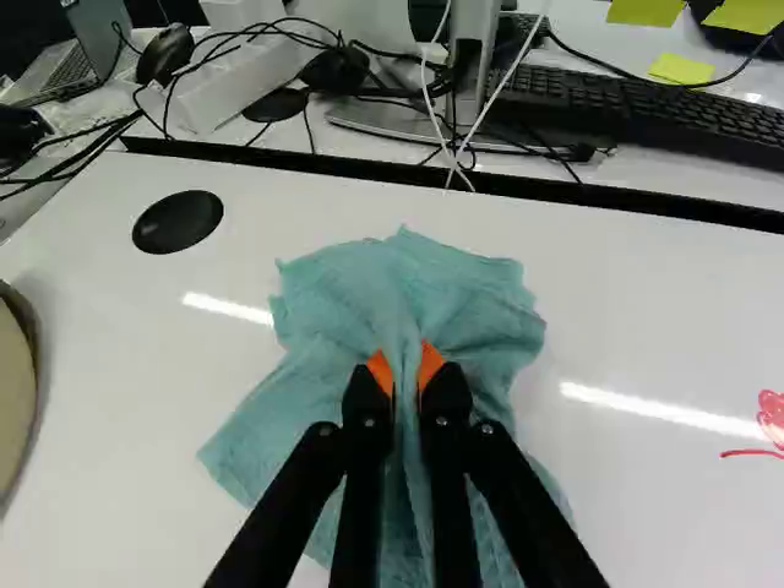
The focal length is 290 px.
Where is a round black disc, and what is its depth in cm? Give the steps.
Pixel: (282, 104)
Edge pixels: (251, 120), (307, 92)
Apparent size = √((307 - 251)² + (120 - 92)²) = 63 px
Physical size ≈ 8.8 cm
Depth = focal length · physical size / apparent size = 290 · 8.8 / 63 = 40.5 cm
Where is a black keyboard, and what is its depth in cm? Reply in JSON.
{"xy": [630, 110], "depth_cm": 30.2}
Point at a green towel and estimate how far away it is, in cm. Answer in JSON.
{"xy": [355, 299], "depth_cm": 18.9}
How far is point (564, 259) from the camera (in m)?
0.248
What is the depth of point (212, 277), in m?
0.257
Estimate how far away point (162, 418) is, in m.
0.197
